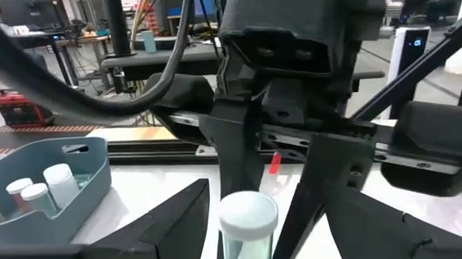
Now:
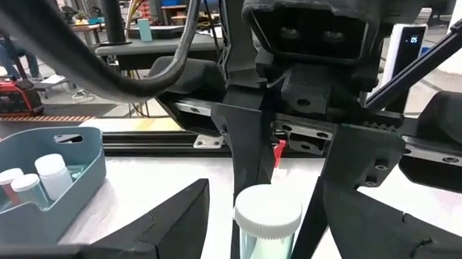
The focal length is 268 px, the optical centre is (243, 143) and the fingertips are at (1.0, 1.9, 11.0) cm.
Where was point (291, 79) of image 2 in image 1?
[270, 93]
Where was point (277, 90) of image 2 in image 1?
[259, 102]
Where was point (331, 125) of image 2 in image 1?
[311, 134]
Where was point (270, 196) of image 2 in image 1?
[249, 202]
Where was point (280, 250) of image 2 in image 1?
[263, 252]
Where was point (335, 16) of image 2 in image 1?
[298, 39]
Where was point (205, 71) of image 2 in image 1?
[194, 86]
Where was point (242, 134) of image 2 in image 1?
[227, 144]
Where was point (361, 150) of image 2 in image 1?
[336, 158]
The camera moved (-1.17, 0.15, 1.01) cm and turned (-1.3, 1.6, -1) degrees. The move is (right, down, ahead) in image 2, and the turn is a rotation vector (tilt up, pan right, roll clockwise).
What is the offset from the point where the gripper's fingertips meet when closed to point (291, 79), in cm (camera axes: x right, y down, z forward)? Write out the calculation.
In image 1: (270, 93)
Lens distortion: small
Without the rotation = (270, 93) rotated by (1.3, -1.6, 1) degrees = (263, 87)
Shift in x = 263 - 291 = -28 px
Pixels from centre = 263 - 243 = 20 px
Depth = (focal length * move right - pixels from centre * move ahead) / shift = (268 * (-1.17) - 20 * 1.01) / (-28) = (-313.56 - 20.2) / (-28) = -333.76 / (-28) = 11.9 cm
Right of the camera = (x - centre x) * depth / focal length = (291 - 243) * 11.9 / 268 = 2.1 cm
Down from the camera = (y - centre y) * depth / focal length = (79 - 143) * 11.9 / 268 = -2.8 cm
From the fingertips = (right, down, depth) - fingertips = (2.1, -2.8, 11.9) - (1.0, 1.9, 11.0) = (1.1, -4.7, 0.9) cm
Between the fingers? no
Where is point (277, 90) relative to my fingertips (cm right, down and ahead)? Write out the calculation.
In image 1: (259, 102)
Lens distortion: small
Without the rotation = (259, 102) rotated by (1.3, -1.6, 1) degrees = (252, 96)
Shift in x = 252 - 277 = -25 px
Pixels from centre = 252 - 243 = 9 px
Depth = (focal length * move right - pixels from centre * move ahead) / shift = (268 * (-1.17) - 9 * 1.01) / (-25) = (-313.56 - 9.09) / (-25) = -322.65 / (-25) = 12.9 cm
Right of the camera = (x - centre x) * depth / focal length = (277 - 243) * 12.9 / 268 = 1.6 cm
Down from the camera = (y - centre y) * depth / focal length = (90 - 143) * 12.9 / 268 = -2.6 cm
From the fingertips = (right, down, depth) - fingertips = (1.6, -2.6, 12.9) - (1.0, 1.9, 11.0) = (0.6, -4.5, 1.9) cm
Between the fingers? no
